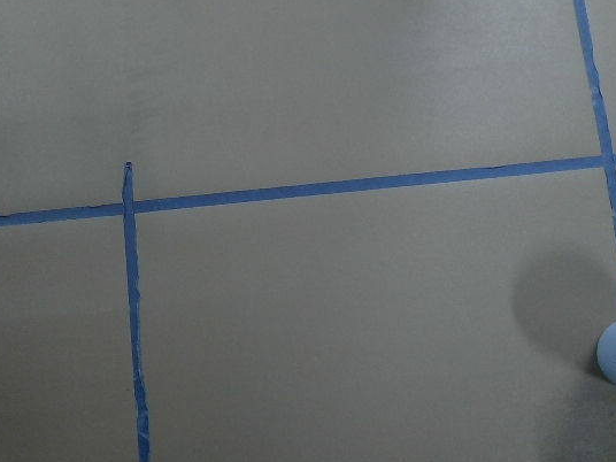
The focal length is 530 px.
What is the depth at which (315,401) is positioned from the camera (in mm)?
423

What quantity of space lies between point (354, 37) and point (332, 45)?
0.066 feet

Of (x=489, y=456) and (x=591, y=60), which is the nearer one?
(x=489, y=456)

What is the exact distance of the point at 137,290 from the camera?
0.433 meters

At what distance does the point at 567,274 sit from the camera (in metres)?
0.433

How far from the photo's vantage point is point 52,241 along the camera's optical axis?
0.437 m

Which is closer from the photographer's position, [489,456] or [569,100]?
[489,456]

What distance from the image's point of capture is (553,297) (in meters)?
0.431

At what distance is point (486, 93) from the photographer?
44.9cm

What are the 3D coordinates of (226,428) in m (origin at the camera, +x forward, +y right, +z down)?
(0.421, -0.063, 0.155)

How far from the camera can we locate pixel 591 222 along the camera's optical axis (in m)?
0.437

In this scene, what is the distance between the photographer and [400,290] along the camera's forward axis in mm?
432

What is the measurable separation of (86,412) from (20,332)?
83 millimetres

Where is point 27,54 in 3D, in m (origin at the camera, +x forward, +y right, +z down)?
(0.454, -0.238, -0.149)

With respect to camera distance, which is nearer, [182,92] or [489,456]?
[489,456]

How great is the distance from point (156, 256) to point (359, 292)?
16.6 centimetres

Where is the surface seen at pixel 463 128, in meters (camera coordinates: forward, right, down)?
(0.446, 0.131, -0.086)

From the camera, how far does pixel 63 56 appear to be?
0.454m

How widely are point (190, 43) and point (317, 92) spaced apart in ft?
0.382

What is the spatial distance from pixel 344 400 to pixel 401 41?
0.989 feet

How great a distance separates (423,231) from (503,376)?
131mm
